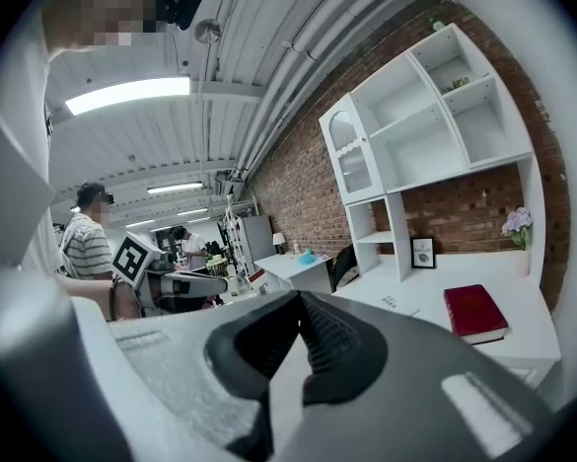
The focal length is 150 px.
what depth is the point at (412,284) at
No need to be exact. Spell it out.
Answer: Sixty-three centimetres
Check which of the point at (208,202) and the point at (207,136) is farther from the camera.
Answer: The point at (208,202)
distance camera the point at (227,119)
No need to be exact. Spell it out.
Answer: One hundred eighty-one centimetres
